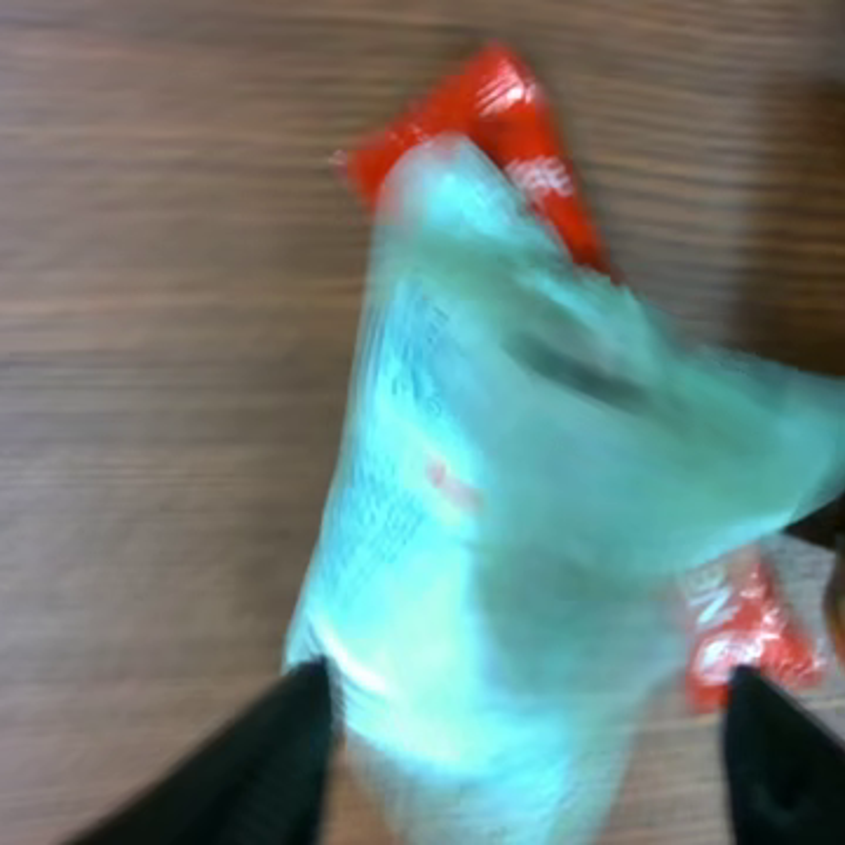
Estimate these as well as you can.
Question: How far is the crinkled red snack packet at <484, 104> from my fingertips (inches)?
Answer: 3.7

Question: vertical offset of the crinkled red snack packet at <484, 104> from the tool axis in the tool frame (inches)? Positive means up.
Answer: 2.6

